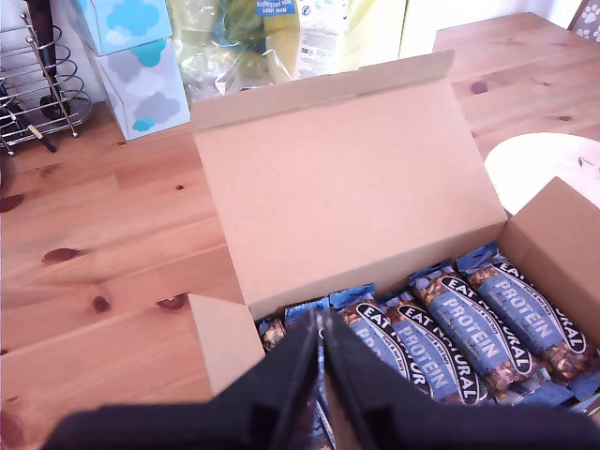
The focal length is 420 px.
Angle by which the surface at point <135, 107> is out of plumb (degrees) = 4
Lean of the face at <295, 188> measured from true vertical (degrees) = 60
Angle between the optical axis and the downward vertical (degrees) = 44
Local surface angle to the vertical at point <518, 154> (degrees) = 48
